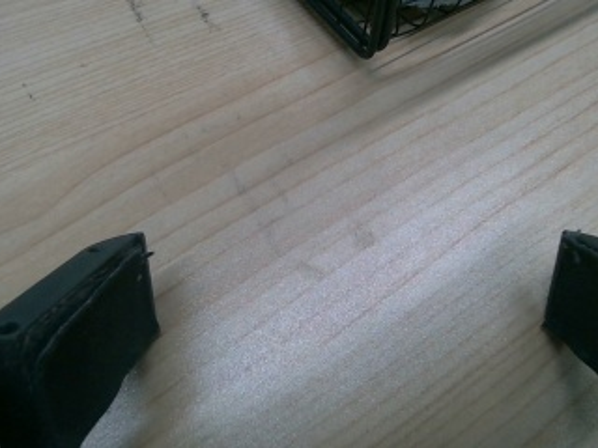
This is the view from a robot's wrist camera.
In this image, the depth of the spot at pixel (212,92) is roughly 13.1 centimeters.
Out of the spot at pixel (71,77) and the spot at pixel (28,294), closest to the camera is the spot at pixel (28,294).
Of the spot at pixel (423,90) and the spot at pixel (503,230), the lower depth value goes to the spot at pixel (503,230).
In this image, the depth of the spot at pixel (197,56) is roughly 13.8 centimeters.
